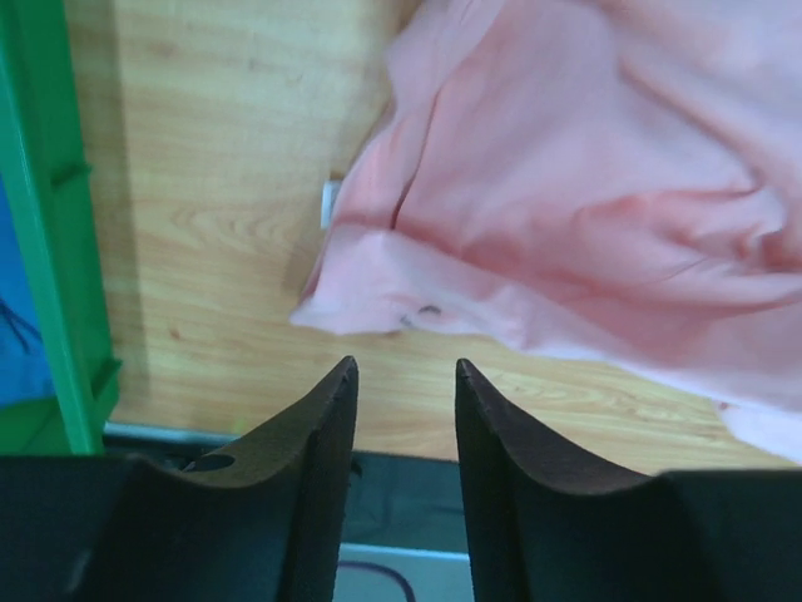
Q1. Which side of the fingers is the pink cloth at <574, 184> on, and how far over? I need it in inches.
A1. right by 3.3 inches

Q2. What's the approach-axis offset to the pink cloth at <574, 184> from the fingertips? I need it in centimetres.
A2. 12.7 centimetres

